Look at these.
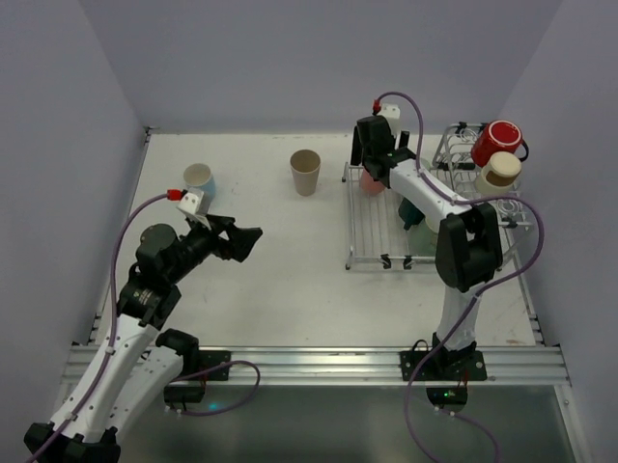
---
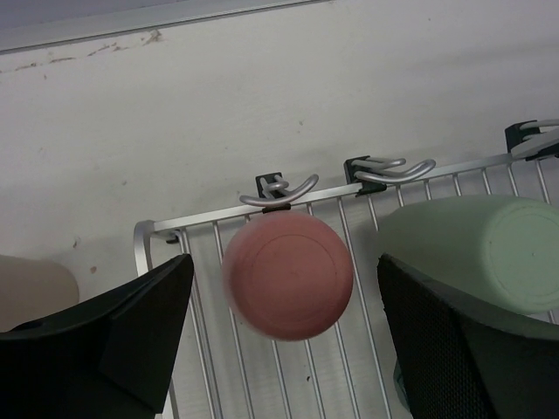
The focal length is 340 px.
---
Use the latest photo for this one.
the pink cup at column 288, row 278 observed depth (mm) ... 146
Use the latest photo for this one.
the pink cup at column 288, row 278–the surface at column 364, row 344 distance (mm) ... 183
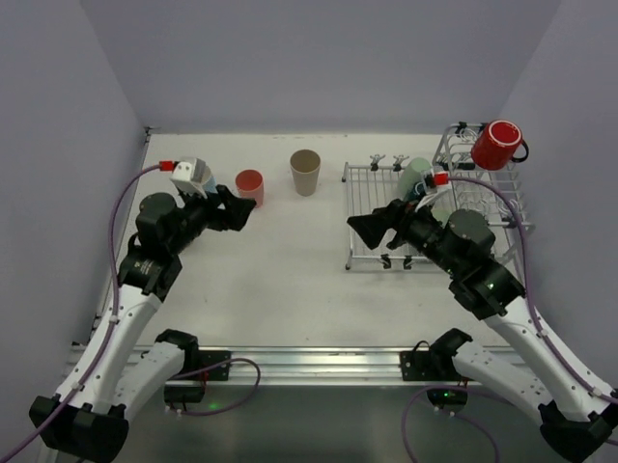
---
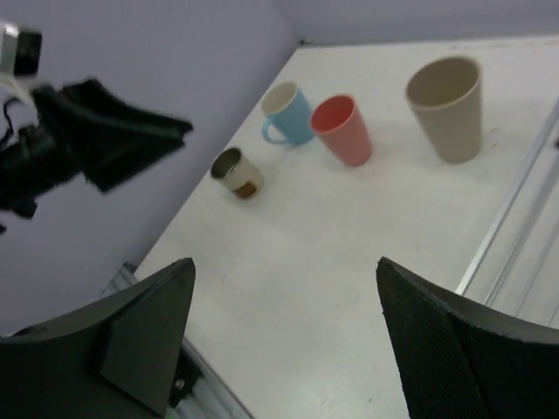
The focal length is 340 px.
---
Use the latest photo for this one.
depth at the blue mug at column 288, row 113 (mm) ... 619
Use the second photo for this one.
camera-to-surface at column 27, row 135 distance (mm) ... 299
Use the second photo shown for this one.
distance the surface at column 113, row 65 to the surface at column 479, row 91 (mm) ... 347
